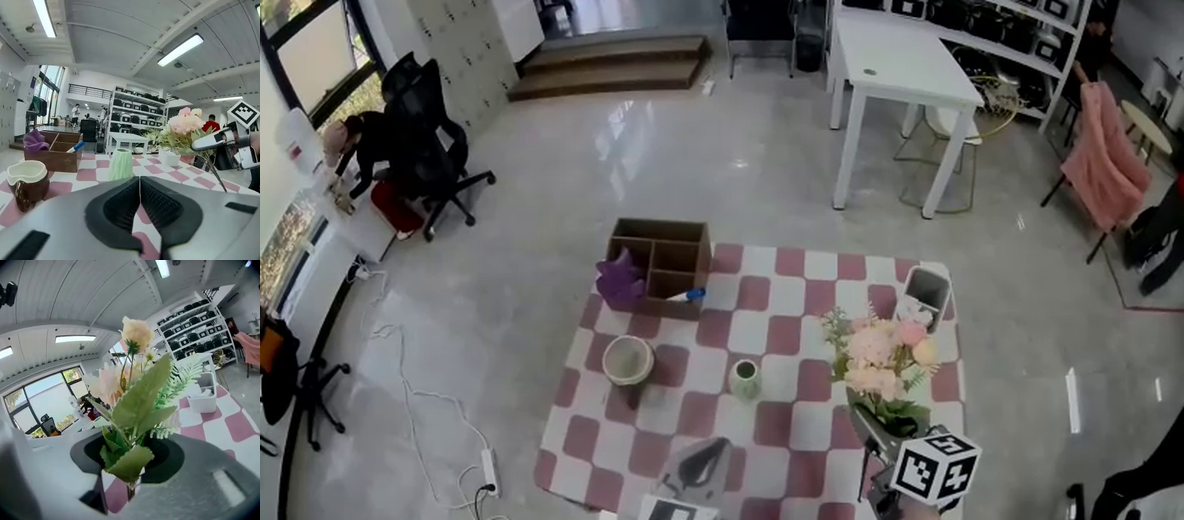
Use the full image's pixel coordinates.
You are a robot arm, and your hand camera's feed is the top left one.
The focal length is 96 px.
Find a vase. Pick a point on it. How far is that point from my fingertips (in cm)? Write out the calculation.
Where the fingertips would meet: pixel (145, 174), depth ≈ 11.0 cm
Vase: pixel (121, 163), depth ≈ 18.8 cm
Forward = object depth − fingertip depth = 18.8 − 11.0 = 7.8 cm
Right of the fingertips ≈ -4.4 cm
Down from the fingertips ≈ 1.4 cm
Straight-line distance = √(forward² + right² + down²) = √(7.8² + (-4.4)² + 1.4²) = 9.1 cm
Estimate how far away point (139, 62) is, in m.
2.522
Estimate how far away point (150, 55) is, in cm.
199.8
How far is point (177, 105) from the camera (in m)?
5.359
